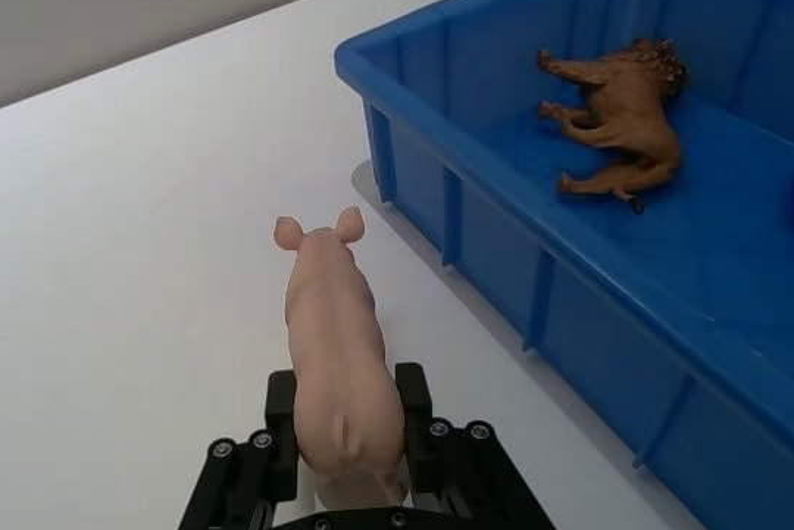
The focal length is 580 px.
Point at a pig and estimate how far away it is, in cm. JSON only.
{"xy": [347, 402], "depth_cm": 15.2}
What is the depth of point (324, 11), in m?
0.41
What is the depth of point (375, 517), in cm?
12.0
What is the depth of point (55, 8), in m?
0.37
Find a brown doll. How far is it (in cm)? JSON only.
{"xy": [628, 84], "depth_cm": 24.6}
